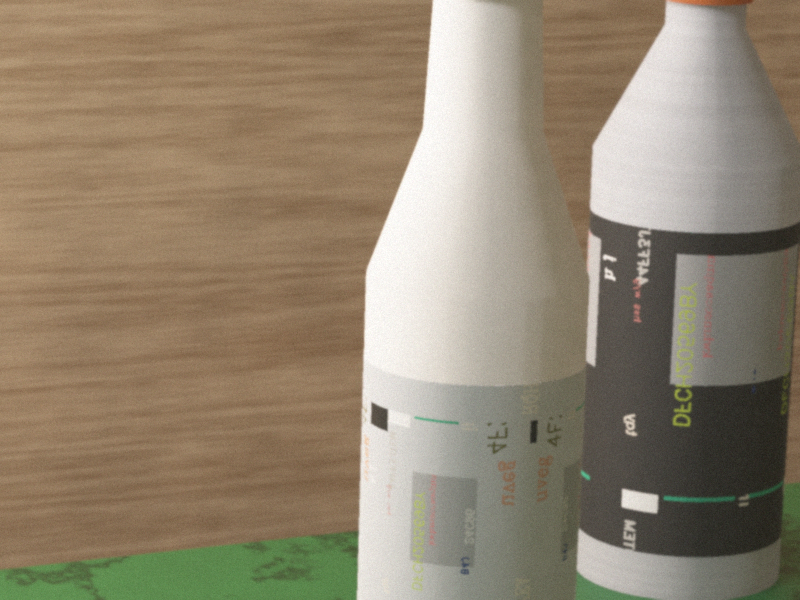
> Estimate the distance from the camera to point (573, 119). Measure in centimeters. No need to be exact.
Its depth is about 134 centimeters.
> Which is nearer to us in this shot, point (516, 569) or point (728, 381)?
Point (516, 569) sits closer.
> Which one is closer up, point (779, 78) or point (409, 297)?
I'd say point (409, 297).
> What's the distance between point (573, 119) and point (607, 280)? Measure in centimeters. No need to be exact.
About 44 centimeters, straight-line.
> Distance of point (760, 462) from the lens? Measure in centimeters. No need to be exact.
Somewhere near 92 centimeters.
> How far does point (607, 280) lie from the point of view of this shot? Measure in centimeters. No need to be exact.
About 91 centimeters from the camera.
> Can you measure point (516, 569) to point (409, 297)? Measure in centimeters. No need to be exact.
approx 8 centimeters
